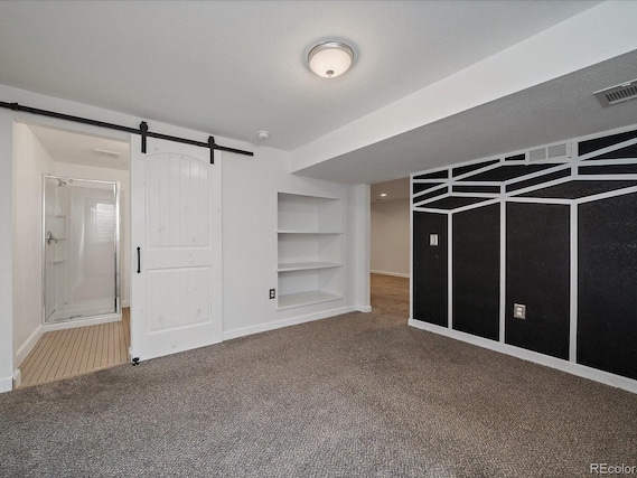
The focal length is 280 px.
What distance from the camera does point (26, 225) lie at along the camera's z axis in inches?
107

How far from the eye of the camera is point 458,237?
3364 millimetres

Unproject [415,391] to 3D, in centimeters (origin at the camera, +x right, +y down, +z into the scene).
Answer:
(73, 116, 215)

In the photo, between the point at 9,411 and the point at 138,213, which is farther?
the point at 138,213

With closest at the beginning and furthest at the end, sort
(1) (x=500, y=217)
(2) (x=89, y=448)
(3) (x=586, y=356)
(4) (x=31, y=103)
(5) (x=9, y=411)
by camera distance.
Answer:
1. (2) (x=89, y=448)
2. (5) (x=9, y=411)
3. (4) (x=31, y=103)
4. (3) (x=586, y=356)
5. (1) (x=500, y=217)

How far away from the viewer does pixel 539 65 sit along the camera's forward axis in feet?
5.19

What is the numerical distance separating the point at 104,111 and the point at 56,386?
2320mm

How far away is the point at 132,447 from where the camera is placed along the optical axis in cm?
149

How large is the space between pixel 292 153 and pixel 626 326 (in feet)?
11.6

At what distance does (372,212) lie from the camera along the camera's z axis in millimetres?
8940

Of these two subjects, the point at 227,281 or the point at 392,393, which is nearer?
the point at 392,393

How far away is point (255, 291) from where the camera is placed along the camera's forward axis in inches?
133

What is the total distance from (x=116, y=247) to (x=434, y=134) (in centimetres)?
449

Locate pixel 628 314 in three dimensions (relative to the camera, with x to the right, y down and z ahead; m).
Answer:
(2.41, 0.59, 2.29)

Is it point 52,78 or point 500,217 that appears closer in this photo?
point 52,78

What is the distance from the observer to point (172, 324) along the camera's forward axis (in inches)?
107

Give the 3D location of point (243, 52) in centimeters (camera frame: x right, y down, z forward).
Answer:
(-46, -113, 165)

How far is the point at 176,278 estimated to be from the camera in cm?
274

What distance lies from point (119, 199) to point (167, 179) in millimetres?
2012

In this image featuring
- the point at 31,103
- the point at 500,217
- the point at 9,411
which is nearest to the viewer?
the point at 9,411

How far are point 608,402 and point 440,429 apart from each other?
53.7 inches

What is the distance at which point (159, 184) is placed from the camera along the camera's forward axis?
2.65m

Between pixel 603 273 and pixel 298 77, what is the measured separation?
2.90 m
